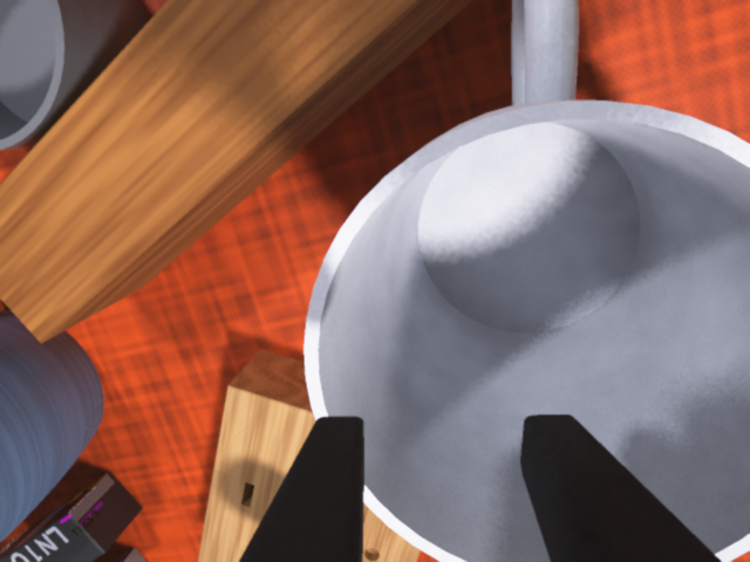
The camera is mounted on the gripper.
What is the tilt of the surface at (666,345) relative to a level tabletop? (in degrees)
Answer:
87°
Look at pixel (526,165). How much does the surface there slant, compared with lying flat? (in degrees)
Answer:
0°
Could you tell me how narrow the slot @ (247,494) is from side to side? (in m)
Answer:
0.004 m
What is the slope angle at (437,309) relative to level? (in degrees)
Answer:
84°
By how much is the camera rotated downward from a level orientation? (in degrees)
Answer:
70°
